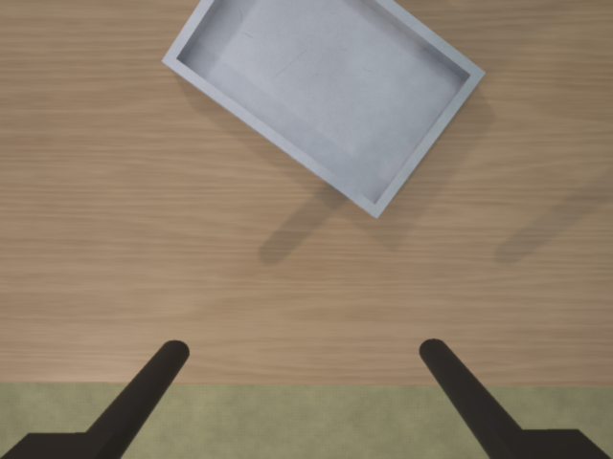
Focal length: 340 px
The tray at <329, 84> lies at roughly 16.0 centimetres from the camera.
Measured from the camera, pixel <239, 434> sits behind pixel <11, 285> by 74.7 centimetres.
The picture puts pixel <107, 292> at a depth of 17.3 centimetres.
